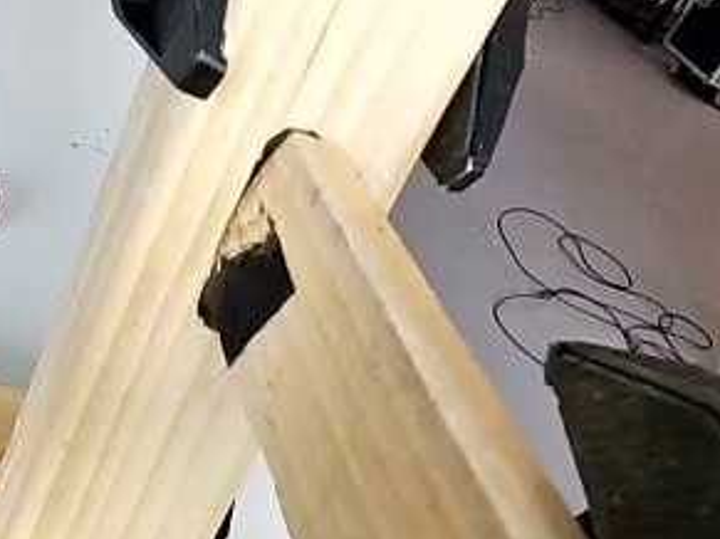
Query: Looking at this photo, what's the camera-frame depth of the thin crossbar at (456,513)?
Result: It's 7.2 cm away.
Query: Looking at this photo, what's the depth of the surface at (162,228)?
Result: It's 10.5 cm away.
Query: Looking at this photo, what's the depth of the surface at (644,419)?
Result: It's 7.9 cm away.
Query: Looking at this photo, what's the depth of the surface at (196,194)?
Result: It's 10.4 cm away.
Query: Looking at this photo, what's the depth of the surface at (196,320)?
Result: It's 11.4 cm away.
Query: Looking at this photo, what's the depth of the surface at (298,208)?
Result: It's 9.9 cm away.
